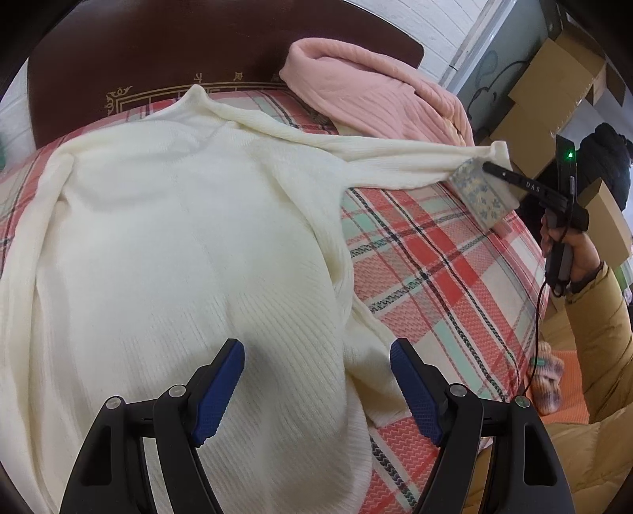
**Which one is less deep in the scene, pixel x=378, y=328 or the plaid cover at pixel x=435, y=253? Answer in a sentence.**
In the comparison between pixel x=378, y=328 and the plaid cover at pixel x=435, y=253, the closer to the camera is pixel x=378, y=328.

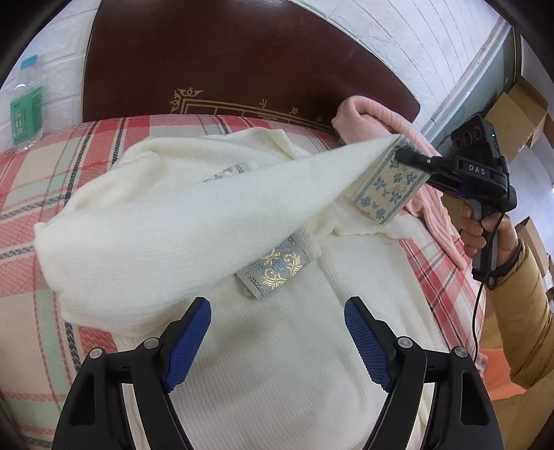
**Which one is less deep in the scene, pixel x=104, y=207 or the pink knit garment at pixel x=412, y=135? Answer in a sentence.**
In the comparison between pixel x=104, y=207 and the pink knit garment at pixel x=412, y=135, the closer to the camera is pixel x=104, y=207.

